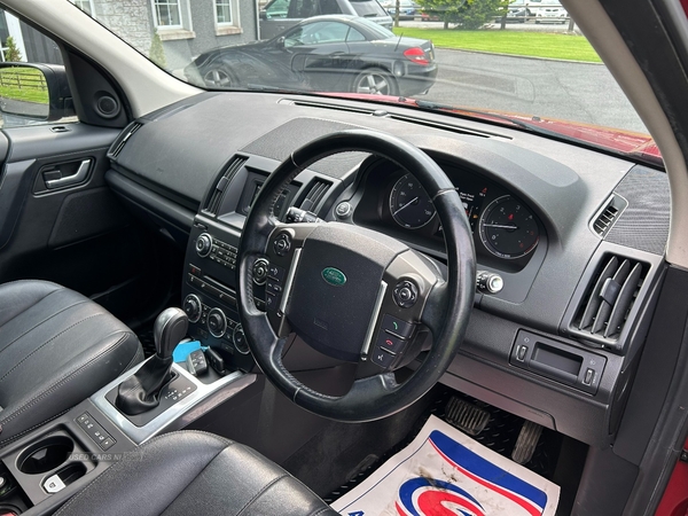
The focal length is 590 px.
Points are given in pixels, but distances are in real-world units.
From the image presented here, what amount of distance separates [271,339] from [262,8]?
207cm

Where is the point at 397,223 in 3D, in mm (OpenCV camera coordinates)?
(137, -90, 1527)

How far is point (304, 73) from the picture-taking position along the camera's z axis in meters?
2.38

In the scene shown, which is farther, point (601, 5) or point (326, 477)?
point (326, 477)

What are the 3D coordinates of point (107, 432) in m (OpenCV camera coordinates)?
(-0.57, 0.42, 1.43)

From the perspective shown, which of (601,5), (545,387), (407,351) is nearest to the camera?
(601,5)

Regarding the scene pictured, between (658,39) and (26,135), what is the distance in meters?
2.10

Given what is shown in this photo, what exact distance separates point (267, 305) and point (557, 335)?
617 millimetres

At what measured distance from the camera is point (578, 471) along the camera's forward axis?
6.02 ft

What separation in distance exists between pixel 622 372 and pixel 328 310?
616 millimetres

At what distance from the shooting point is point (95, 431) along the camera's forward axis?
144 cm

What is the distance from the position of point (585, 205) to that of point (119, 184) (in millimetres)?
1672

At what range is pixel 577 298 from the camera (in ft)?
4.04

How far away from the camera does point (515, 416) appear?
2.04 m

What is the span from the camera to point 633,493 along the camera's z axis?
1459 millimetres

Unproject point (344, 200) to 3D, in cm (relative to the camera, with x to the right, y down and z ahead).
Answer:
(0, -15, 152)

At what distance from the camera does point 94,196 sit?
91.7 inches

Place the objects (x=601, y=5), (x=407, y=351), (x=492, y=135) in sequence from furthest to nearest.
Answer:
(x=492, y=135) > (x=407, y=351) > (x=601, y=5)

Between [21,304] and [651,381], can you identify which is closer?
[651,381]

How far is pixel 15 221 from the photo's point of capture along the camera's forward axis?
210 centimetres

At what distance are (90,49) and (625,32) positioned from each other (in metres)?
2.04

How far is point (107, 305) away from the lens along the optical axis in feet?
8.07

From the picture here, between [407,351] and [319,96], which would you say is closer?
[407,351]
